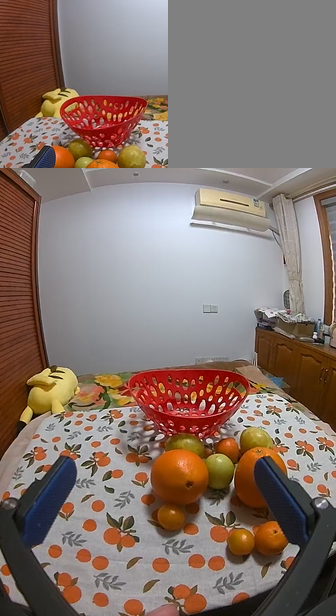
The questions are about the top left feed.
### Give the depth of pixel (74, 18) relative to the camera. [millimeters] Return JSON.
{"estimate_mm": 2374}

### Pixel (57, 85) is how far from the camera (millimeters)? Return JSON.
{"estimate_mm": 1547}

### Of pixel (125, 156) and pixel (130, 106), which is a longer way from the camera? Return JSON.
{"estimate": "pixel (130, 106)"}

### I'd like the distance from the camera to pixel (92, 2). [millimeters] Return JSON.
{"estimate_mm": 2200}

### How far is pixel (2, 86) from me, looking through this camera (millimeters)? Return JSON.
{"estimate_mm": 929}

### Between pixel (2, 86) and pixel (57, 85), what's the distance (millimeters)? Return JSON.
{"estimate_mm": 675}

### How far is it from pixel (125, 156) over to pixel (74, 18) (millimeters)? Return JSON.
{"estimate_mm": 2421}

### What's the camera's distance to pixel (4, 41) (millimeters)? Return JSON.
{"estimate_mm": 937}

